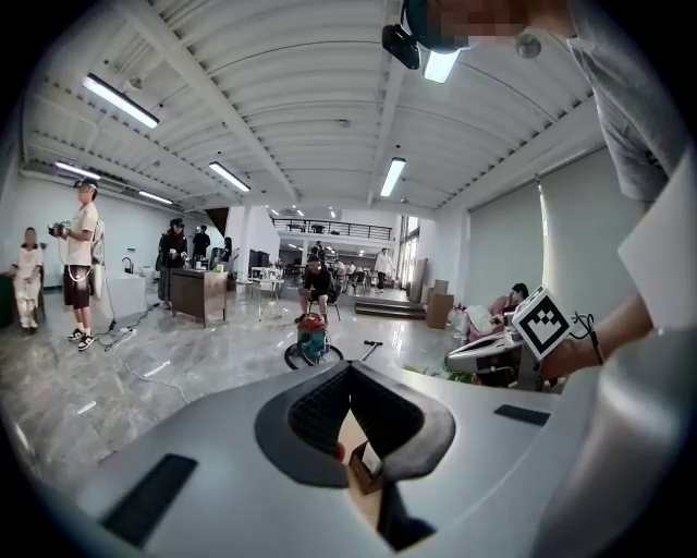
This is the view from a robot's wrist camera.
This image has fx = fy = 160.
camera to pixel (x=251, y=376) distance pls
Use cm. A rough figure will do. 116 centimetres.
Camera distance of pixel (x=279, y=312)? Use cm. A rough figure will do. 309 centimetres.
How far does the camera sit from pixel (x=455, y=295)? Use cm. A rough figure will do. 312 centimetres.
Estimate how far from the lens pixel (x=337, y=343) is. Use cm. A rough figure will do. 208 centimetres.
